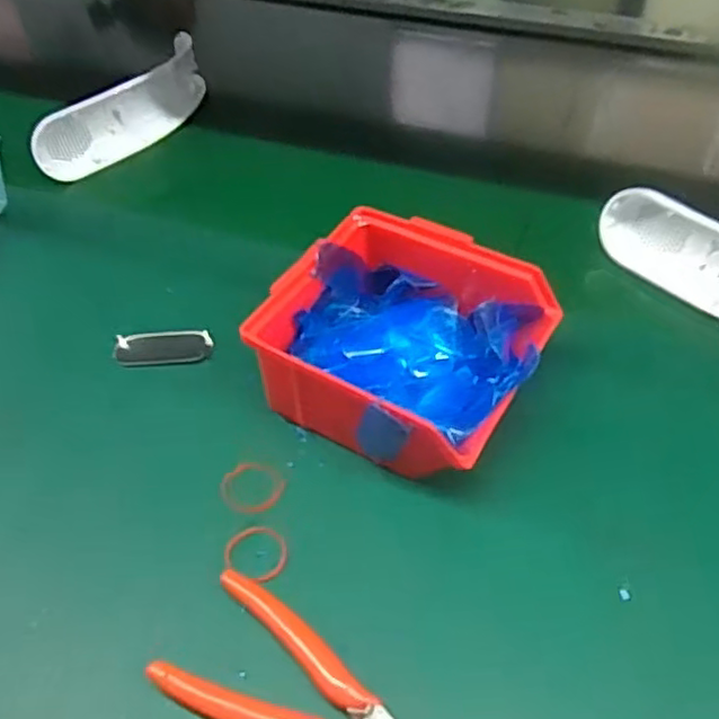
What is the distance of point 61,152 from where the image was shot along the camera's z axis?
568mm

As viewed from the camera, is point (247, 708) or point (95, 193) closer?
point (247, 708)

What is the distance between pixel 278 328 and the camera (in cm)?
39.3

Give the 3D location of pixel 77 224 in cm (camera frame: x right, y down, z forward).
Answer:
(-21.3, -10.2, 54.9)

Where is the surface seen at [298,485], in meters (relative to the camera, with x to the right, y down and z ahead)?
(-0.032, 0.066, 0.379)

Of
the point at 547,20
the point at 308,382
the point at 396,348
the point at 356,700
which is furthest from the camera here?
the point at 547,20

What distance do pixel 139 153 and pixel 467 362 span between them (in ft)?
1.198

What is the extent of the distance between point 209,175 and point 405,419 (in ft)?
1.111

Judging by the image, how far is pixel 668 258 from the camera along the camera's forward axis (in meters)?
0.487

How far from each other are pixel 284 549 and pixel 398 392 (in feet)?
0.337

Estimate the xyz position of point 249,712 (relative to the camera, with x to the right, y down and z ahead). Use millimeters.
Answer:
(-46, 147, 302)

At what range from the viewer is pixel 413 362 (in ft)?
1.318

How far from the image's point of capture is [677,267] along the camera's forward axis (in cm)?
48.5

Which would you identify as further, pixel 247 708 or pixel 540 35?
pixel 540 35

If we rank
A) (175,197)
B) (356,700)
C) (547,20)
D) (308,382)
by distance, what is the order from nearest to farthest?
(356,700) < (308,382) < (175,197) < (547,20)

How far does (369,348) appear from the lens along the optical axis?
1.332 ft

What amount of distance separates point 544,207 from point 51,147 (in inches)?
15.17

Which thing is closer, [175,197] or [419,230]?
[419,230]

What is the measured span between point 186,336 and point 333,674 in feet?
0.762

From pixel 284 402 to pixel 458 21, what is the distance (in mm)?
598

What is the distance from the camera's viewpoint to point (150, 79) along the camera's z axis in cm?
61.1

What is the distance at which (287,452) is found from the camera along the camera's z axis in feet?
1.289

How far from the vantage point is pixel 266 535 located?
36.1 centimetres
